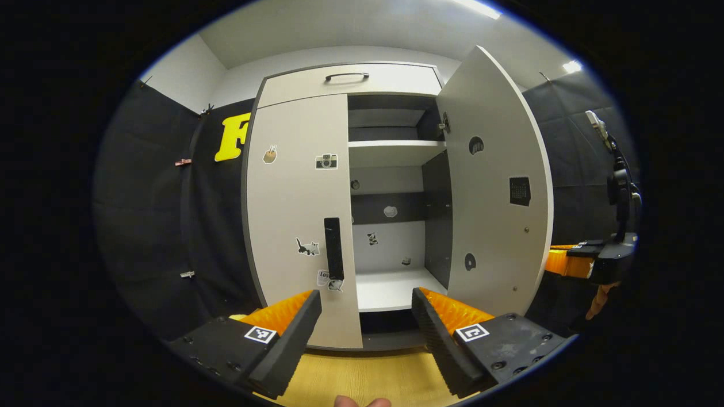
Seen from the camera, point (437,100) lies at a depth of 38.5 cm.
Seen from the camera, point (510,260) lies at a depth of 18.9 cm.
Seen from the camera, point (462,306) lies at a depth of 9.5 cm.
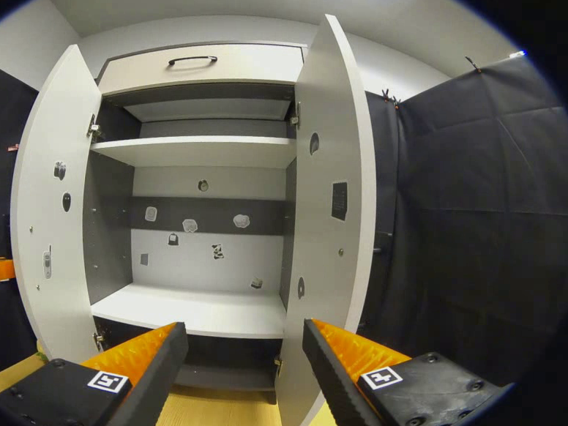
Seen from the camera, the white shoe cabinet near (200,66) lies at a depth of 38.4 cm.
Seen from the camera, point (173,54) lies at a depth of 37.2 cm.
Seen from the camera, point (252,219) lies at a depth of 68.9 cm.
